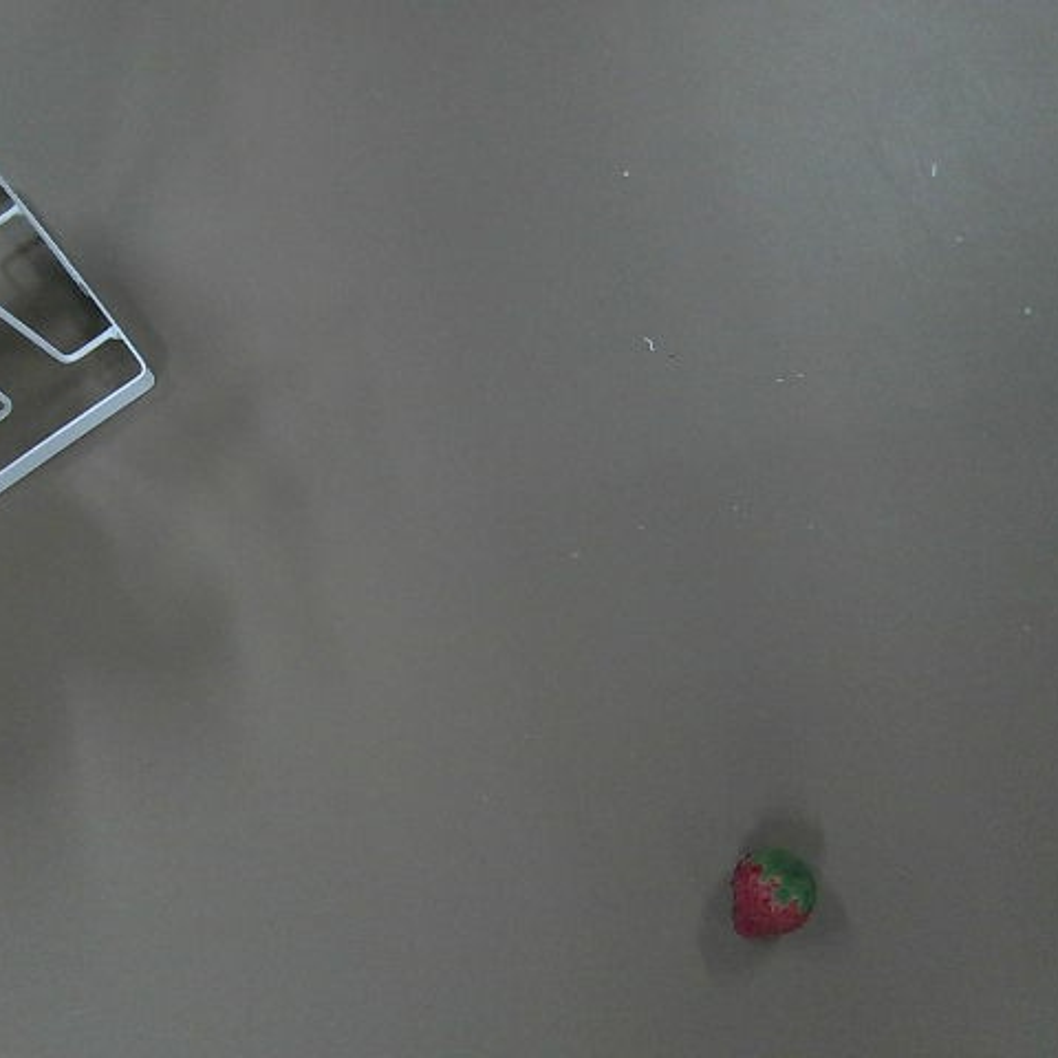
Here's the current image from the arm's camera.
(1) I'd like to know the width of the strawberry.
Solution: About 1.1 in across.
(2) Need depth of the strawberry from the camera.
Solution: It's about 15.3 in away.
